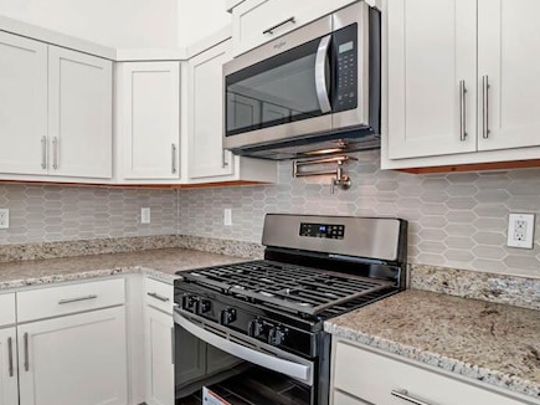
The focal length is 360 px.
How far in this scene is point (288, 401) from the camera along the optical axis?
1.15m

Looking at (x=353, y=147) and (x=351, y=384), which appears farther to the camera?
(x=353, y=147)

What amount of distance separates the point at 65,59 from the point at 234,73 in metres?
1.05

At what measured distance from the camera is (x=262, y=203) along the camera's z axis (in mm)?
2216

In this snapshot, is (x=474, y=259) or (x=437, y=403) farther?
(x=474, y=259)

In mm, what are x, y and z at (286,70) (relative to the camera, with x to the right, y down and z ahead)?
(64, -552, 1509)

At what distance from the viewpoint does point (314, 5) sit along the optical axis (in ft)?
4.67

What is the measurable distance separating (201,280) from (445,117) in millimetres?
1094

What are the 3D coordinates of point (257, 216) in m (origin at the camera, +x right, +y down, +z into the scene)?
(-0.08, 0.09, 2.25)

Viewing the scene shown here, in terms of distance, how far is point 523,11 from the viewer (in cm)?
103

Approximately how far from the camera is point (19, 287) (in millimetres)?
1638

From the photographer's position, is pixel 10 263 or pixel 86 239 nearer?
pixel 10 263

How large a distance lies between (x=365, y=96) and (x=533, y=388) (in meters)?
0.93

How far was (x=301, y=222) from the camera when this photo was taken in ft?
6.23

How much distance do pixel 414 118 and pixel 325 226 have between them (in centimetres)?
70

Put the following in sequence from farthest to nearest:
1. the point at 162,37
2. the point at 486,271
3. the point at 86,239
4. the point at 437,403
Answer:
the point at 162,37 > the point at 86,239 > the point at 486,271 > the point at 437,403

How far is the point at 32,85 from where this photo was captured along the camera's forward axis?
189 cm

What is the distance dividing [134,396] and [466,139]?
2102 mm

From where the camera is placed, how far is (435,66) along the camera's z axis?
1.20 m

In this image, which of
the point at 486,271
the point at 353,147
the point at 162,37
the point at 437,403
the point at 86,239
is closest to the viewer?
the point at 437,403

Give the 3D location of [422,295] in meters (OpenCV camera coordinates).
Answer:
(0.59, 0.36, 1.45)

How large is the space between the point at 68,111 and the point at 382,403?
6.89 ft

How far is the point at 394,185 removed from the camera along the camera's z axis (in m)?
1.64
